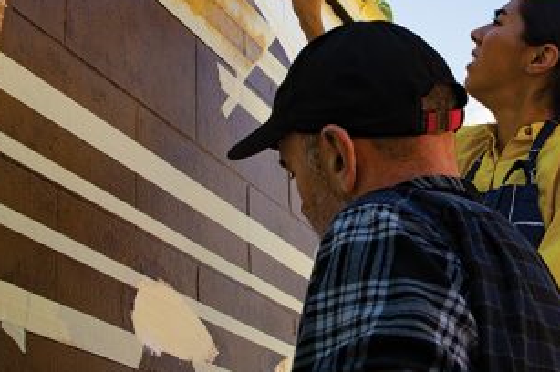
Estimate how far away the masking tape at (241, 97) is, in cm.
309.8
